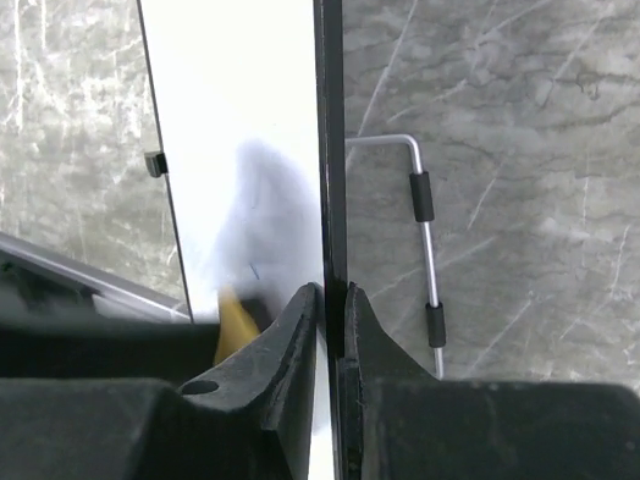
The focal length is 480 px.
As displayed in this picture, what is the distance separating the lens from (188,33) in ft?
0.541

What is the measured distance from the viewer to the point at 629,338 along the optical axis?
9.08 inches

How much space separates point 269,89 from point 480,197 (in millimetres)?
142

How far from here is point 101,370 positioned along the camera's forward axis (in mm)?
162

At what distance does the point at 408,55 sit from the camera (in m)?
0.235

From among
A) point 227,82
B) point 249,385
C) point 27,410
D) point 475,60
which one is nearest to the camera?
point 27,410

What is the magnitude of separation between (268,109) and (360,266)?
16.6 centimetres

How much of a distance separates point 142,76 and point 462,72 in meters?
0.217

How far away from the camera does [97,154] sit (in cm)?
38.3

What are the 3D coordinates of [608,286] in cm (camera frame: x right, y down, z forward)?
(14.2, 2.3, 22.6)

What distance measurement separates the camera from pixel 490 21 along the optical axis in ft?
0.692

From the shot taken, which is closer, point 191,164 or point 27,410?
point 27,410

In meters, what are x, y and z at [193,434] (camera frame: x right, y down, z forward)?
(-0.010, 0.016, 0.039)

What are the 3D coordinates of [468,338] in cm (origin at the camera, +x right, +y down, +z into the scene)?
(8.7, 5.8, 27.7)

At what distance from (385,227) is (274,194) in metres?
0.133

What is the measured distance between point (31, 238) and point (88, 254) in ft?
0.281

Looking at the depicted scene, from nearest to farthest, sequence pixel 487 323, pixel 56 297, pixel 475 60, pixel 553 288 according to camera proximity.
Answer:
pixel 475 60
pixel 553 288
pixel 487 323
pixel 56 297

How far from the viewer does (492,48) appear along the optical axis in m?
0.214

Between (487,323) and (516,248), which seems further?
(487,323)

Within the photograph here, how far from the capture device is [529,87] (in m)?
0.213

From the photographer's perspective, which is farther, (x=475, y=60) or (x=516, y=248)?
(x=516, y=248)

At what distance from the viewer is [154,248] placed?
0.391 m

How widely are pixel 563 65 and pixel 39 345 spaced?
226mm
